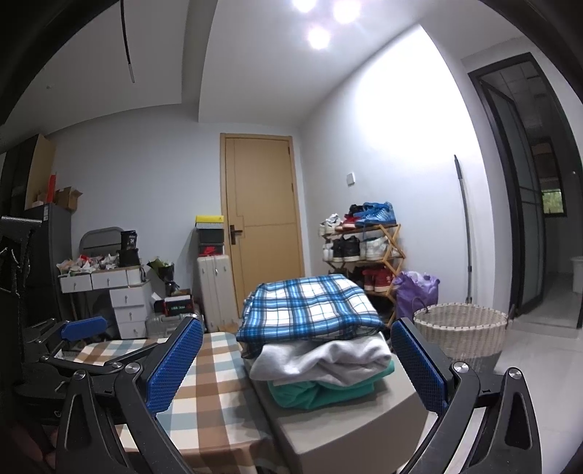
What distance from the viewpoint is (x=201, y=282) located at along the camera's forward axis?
1.721m

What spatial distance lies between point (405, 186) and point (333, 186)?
2.954 feet

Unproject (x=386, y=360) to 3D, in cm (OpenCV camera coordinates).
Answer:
(14.8, 18.1, 32.5)

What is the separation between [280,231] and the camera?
260.3 centimetres

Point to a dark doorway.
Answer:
(539, 219)

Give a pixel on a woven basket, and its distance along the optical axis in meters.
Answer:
(461, 334), 0.633 meters

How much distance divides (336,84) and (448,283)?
202.7 cm

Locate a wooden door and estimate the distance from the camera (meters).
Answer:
(262, 212), 2.515 meters

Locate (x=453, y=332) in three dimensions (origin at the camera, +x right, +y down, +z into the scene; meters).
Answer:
(0.581, 0.298, 0.653)

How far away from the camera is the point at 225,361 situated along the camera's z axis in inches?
26.50

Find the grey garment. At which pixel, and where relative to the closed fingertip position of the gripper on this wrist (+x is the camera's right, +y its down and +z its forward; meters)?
(321, 359), offset (0.035, 0.131, 0.194)

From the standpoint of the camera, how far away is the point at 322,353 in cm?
31.9

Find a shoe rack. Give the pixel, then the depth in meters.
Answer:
[361, 248], 1.496 meters

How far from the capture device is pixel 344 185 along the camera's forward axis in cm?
192.3

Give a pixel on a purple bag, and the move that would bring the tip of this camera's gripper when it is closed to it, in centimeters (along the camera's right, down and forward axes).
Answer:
(415, 292), offset (66.4, 18.8, 100.5)

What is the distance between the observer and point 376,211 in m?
1.438

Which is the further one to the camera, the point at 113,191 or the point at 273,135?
the point at 273,135

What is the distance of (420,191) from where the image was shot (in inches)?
46.84

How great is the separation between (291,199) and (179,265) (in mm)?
1491

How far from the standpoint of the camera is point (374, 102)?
1.379 meters

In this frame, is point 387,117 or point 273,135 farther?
point 273,135

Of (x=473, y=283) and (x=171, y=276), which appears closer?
(x=473, y=283)

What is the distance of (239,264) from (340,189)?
1.307 meters
